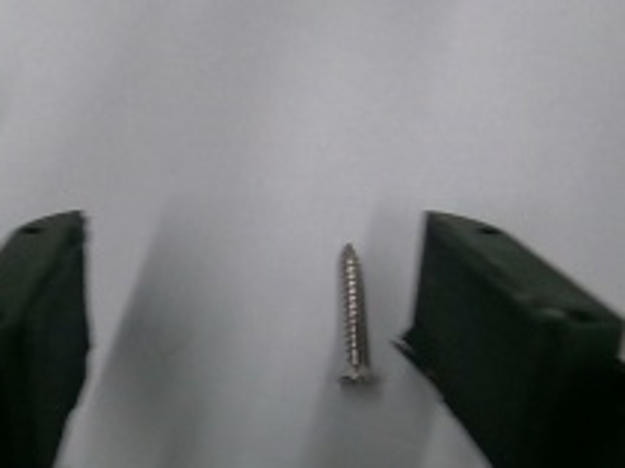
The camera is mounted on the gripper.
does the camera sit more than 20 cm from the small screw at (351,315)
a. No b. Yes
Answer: a
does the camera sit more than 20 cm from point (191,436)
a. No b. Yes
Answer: a
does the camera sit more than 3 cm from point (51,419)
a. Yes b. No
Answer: a
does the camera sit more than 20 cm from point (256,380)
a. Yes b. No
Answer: b
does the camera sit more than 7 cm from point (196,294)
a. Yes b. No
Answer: a
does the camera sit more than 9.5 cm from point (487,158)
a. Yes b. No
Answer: a
